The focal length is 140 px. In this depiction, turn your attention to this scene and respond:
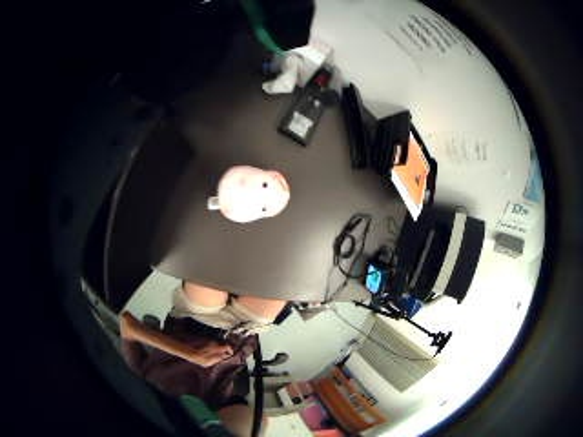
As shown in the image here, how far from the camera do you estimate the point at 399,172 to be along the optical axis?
35.3 cm

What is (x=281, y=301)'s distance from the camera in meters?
0.50

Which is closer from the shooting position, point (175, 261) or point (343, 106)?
point (175, 261)

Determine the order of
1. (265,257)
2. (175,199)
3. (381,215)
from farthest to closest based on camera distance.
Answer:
1. (381,215)
2. (265,257)
3. (175,199)

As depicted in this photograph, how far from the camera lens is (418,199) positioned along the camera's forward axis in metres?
0.43

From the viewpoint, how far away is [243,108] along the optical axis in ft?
0.86

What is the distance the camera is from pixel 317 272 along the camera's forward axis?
1.359ft

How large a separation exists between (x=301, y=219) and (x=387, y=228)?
1.379 ft

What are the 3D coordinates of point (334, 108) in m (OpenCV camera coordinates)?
(0.117, -0.313, 0.349)

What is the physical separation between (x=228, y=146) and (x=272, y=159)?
0.10 meters

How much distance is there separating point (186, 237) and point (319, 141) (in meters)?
0.41

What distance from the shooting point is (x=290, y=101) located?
301mm

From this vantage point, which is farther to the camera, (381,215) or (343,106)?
(381,215)

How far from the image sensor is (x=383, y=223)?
511 mm

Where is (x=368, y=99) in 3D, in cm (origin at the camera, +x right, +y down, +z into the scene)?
(25.2, -38.5, 35.1)

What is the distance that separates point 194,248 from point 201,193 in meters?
0.13

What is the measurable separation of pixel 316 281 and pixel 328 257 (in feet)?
0.30

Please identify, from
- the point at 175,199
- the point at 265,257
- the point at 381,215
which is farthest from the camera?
the point at 381,215

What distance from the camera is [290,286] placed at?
1.263ft

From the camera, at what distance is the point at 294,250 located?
1.213ft

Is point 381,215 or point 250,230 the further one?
point 381,215

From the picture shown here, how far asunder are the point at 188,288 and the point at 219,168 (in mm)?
452

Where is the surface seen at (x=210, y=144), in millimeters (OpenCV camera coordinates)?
(-186, -144, 251)
